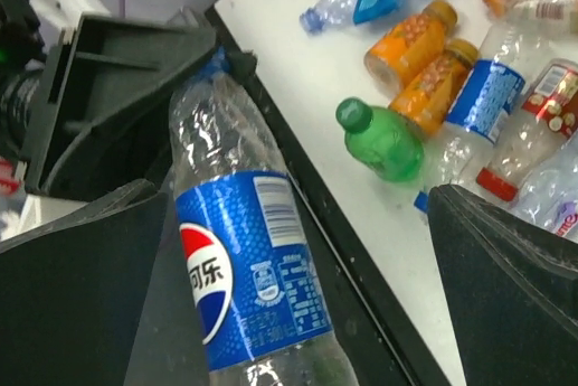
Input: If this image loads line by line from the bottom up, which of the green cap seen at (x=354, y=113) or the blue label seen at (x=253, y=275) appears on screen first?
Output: the blue label
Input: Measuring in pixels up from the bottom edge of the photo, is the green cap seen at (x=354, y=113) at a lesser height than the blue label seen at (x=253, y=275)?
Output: no
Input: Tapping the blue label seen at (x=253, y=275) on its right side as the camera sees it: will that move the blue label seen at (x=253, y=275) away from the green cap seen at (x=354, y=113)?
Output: yes
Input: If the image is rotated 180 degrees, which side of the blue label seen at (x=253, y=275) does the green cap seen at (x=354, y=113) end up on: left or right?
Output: left
